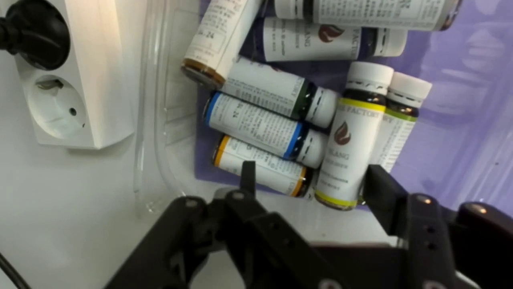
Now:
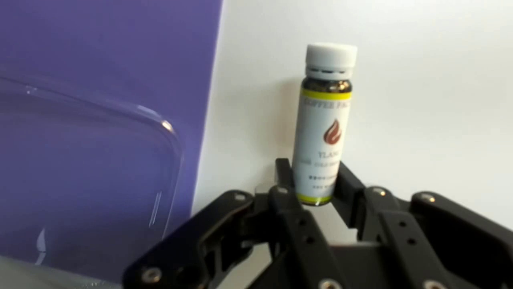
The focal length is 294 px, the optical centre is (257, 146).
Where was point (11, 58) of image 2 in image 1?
out of view
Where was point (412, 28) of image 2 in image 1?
out of view
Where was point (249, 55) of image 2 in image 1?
out of view
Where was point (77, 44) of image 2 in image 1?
out of view
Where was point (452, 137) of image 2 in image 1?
out of view
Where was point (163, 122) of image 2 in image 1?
out of view
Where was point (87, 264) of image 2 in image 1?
out of view
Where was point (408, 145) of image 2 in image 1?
out of view
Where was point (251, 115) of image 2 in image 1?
out of view
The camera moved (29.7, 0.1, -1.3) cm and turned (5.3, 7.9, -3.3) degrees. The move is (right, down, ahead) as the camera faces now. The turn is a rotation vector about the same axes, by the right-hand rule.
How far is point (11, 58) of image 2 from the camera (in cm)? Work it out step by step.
In image 1: out of view, so can't triangulate
Estimated depth ≈ 18.5 cm
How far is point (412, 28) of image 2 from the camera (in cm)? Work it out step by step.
In image 1: out of view, so can't triangulate
Estimated depth ≈ 16.3 cm
